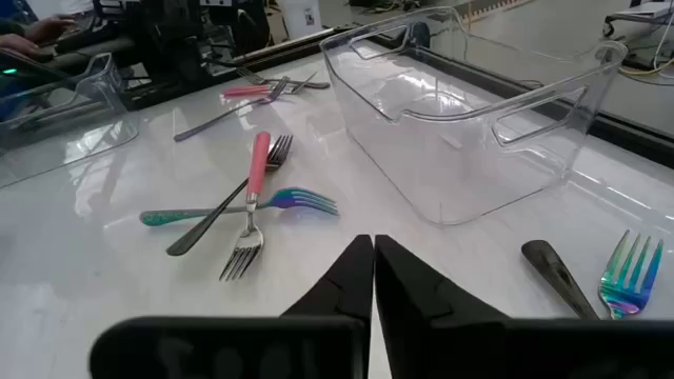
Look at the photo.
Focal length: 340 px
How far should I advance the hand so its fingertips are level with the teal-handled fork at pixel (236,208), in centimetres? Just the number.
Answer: 20.7
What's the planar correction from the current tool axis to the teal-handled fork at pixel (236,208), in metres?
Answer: left: 0.112 and down: 0.076
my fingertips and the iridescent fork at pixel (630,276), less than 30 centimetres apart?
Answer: yes
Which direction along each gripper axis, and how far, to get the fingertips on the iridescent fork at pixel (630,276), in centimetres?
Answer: right: 17.3, down: 7.0 and forward: 8.6
